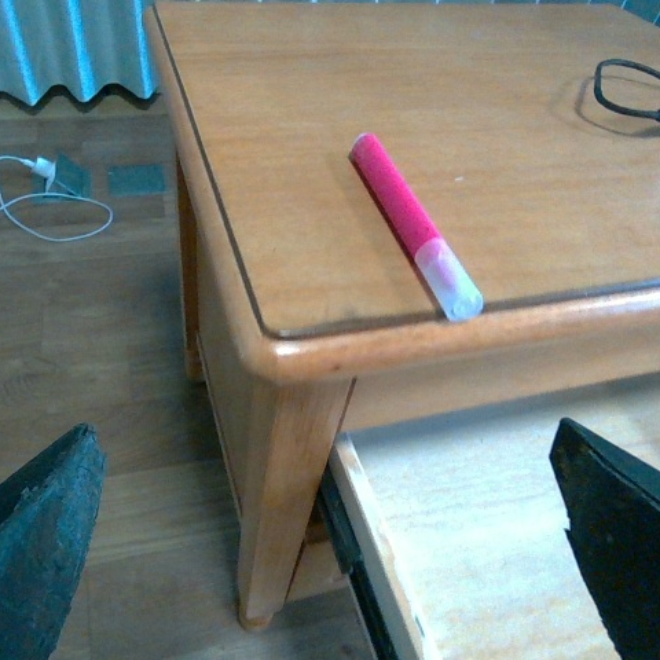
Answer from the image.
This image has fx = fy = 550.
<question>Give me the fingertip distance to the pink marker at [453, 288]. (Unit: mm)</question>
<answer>146 millimetres</answer>
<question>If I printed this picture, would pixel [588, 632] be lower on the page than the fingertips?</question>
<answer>Yes</answer>
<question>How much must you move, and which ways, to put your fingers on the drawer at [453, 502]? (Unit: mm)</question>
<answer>Right by 123 millimetres, down by 231 millimetres, forward by 201 millimetres</answer>
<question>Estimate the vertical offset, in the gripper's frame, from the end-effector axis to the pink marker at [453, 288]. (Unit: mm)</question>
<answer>Down by 28 millimetres</answer>
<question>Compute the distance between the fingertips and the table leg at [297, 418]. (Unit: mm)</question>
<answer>171 millimetres</answer>
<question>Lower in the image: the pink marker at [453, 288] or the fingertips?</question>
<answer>The fingertips</answer>
